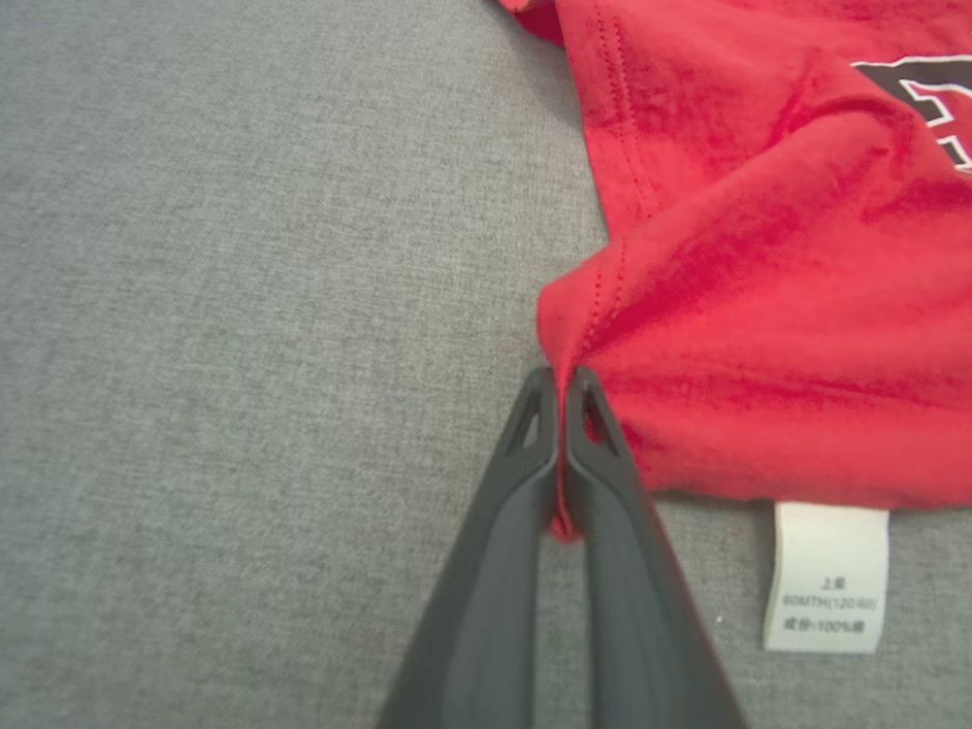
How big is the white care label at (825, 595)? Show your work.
Actual size: about 3.2 cm
Edges: (821, 653), (833, 506)
Apparent size = sqrt((833 - 821)^2 + (653 - 506)^2) = 147 px
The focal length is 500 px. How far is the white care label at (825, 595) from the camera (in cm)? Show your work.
Depth = focal length * actual size / apparent size = 500 * 3.2 / 147 = 10.9 cm
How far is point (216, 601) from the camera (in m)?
0.093
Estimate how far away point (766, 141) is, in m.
0.169
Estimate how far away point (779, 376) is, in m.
0.125
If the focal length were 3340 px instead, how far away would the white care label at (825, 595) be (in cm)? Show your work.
Depth = focal length * actual size / apparent size = 3340 * 3.2 / 147 = 72.7 cm
